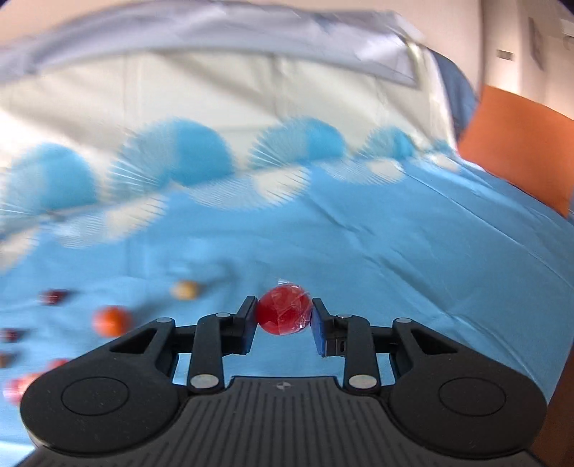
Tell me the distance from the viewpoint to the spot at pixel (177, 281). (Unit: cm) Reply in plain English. 31.0 centimetres.
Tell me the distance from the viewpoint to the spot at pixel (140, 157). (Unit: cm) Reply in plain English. 45.8 centimetres.
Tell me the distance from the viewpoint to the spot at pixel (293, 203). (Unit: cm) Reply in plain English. 47.9 centimetres.
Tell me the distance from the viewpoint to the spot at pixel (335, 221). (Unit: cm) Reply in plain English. 43.3 centimetres.
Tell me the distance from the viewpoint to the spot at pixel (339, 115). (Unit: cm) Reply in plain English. 60.9 centimetres.
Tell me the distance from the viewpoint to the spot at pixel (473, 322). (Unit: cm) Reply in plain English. 25.1 centimetres.
